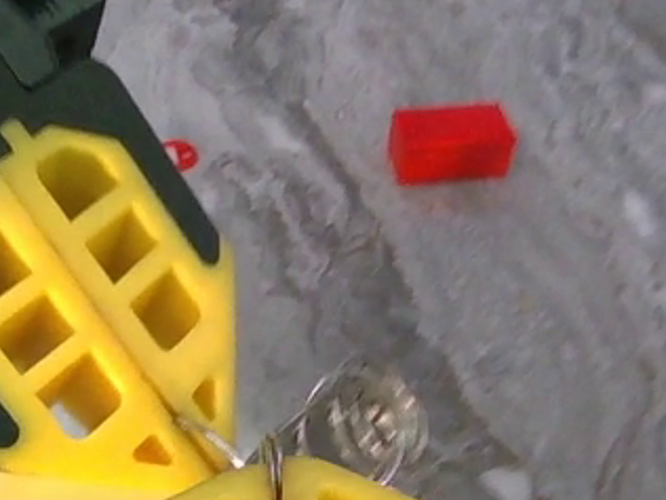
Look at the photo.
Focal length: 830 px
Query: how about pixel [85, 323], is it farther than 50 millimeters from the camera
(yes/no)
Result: Yes
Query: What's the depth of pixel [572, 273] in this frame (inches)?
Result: About 16.2 inches from the camera.
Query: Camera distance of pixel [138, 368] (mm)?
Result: That's 124 millimeters.
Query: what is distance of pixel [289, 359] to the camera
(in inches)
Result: Close to 14.4 inches.
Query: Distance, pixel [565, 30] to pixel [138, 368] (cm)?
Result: Somewhere around 49.4 centimeters.
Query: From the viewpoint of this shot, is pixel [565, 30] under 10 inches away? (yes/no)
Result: No
